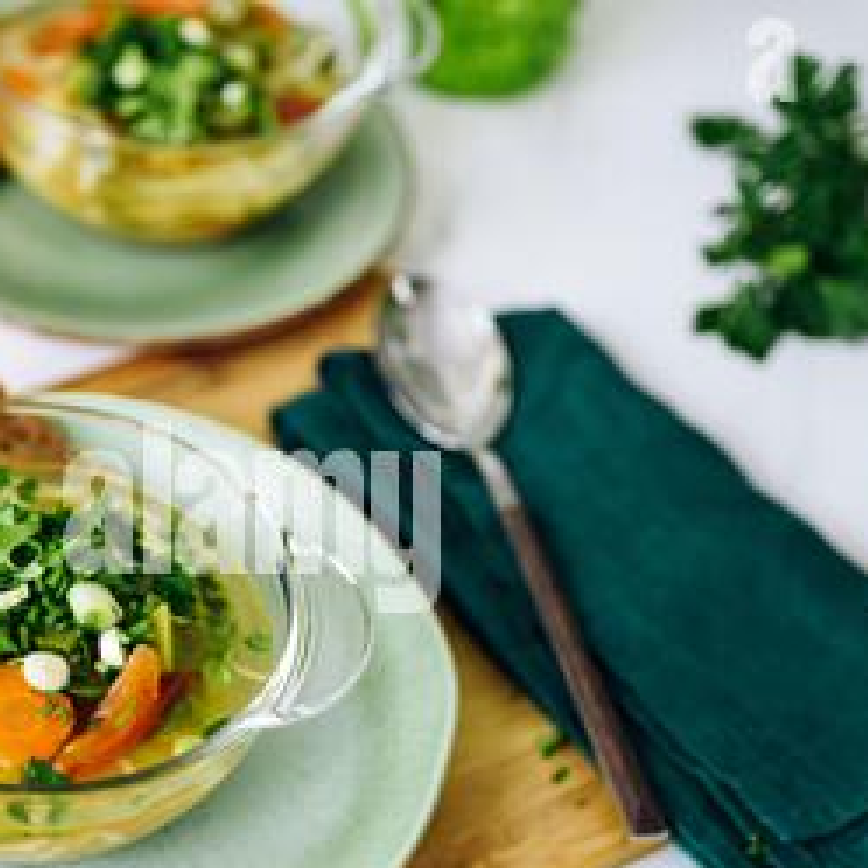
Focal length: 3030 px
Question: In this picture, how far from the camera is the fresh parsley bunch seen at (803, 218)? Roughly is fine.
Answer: 1099 millimetres.

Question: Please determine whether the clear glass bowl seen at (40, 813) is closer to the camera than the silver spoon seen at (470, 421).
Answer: Yes.

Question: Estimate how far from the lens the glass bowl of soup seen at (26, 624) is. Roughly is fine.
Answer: 871 millimetres.

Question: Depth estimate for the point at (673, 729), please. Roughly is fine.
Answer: 950 millimetres.

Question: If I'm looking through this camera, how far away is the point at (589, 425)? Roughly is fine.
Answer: 1044 millimetres.

